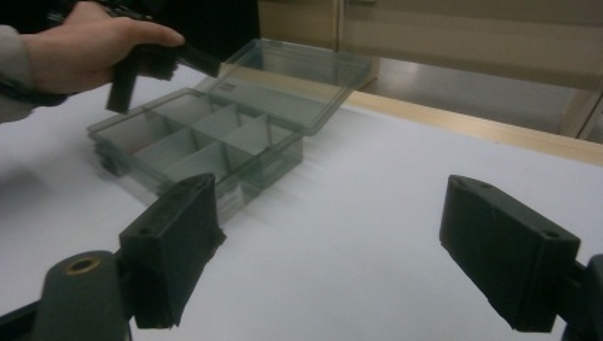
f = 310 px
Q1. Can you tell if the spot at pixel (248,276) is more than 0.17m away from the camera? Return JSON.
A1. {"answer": true}

